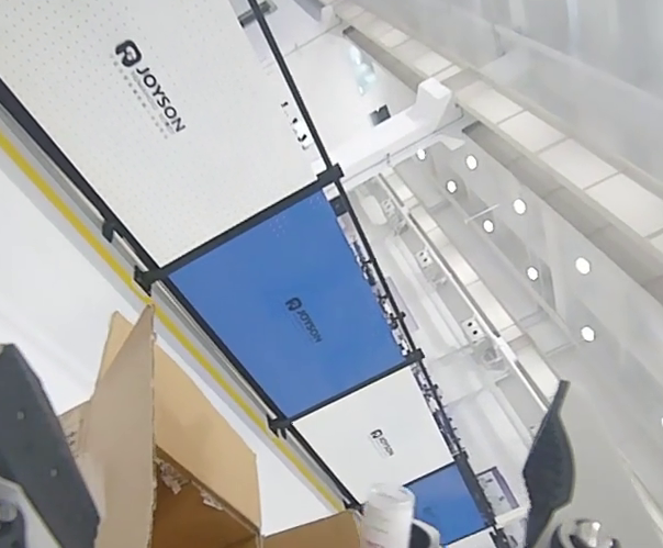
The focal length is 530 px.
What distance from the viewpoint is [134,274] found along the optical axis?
2.783 metres

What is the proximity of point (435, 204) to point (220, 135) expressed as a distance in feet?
20.720

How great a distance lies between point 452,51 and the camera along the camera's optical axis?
25.865ft

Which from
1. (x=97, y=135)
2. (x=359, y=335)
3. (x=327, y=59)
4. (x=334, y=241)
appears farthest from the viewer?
(x=327, y=59)

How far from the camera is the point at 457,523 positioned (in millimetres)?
4993

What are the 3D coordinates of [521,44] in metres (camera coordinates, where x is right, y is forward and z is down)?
(2.239, 6.796, -2.694)

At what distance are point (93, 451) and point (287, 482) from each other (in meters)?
3.361

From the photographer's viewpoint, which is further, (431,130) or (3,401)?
(431,130)

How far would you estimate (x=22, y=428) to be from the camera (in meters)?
0.086

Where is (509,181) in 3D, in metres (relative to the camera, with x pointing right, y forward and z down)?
(2.407, 7.569, -1.224)

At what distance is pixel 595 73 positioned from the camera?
598.0cm

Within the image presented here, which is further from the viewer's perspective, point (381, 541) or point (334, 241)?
point (334, 241)

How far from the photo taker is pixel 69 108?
7.540 feet

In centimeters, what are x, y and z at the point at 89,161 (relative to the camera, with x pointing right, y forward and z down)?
(-111.9, 243.7, -52.3)

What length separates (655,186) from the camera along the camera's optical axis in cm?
587.9

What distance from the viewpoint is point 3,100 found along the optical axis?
7.281 feet

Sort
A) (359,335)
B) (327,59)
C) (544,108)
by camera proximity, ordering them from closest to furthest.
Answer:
(359,335) → (544,108) → (327,59)

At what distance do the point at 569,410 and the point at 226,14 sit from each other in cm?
245.9

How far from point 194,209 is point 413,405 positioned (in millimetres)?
2306

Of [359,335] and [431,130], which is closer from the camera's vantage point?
[359,335]

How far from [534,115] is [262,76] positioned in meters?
5.486

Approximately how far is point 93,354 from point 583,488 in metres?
2.202

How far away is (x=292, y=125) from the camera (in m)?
2.580
